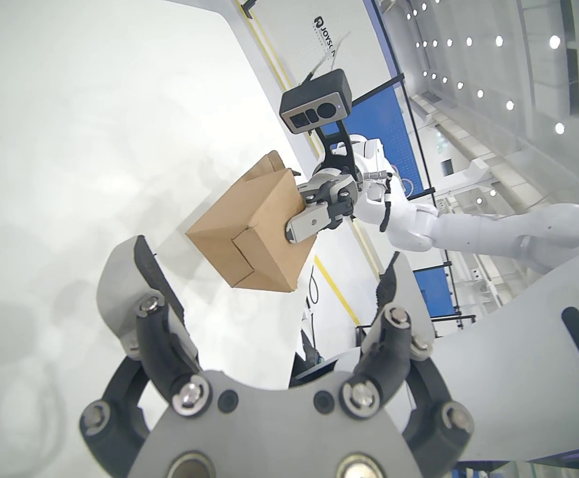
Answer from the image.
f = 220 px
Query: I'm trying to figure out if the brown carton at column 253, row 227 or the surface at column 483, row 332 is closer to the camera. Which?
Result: brown carton at column 253, row 227
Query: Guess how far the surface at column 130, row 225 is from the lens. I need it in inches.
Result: 8.4
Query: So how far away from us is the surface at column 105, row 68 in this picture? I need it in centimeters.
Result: 22.6
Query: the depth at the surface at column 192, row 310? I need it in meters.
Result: 0.249
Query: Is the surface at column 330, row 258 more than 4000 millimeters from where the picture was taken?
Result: No
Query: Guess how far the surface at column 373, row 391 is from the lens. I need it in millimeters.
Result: 56
